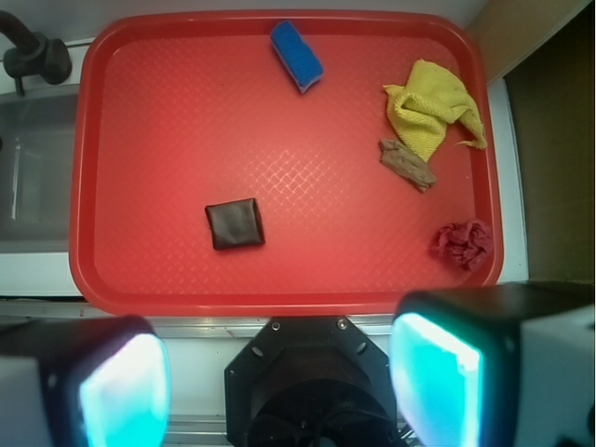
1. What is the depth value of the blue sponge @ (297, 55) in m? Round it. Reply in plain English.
I'd estimate 0.30m.
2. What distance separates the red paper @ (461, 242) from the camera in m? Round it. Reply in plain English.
0.27m from the camera.
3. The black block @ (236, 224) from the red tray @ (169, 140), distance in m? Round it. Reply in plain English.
I get 0.11m.
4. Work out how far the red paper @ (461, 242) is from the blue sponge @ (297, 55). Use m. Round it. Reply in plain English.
Looks like 0.23m.
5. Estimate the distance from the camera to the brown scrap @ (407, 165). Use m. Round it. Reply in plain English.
Roughly 0.29m from the viewpoint.
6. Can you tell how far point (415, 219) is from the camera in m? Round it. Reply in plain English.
Approximately 0.30m.
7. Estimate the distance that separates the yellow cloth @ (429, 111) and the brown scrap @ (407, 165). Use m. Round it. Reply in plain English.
Close to 0.05m.
